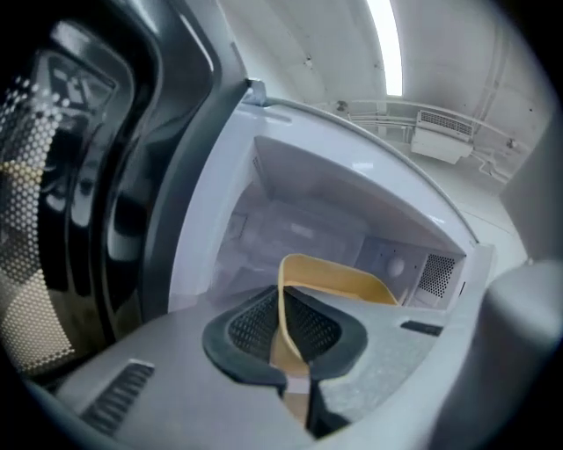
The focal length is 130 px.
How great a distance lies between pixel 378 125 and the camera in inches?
67.67

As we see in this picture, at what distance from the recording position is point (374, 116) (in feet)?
5.198

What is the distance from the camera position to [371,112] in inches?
62.18

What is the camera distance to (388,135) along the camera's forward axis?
1877 mm

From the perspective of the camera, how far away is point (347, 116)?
1.781 m
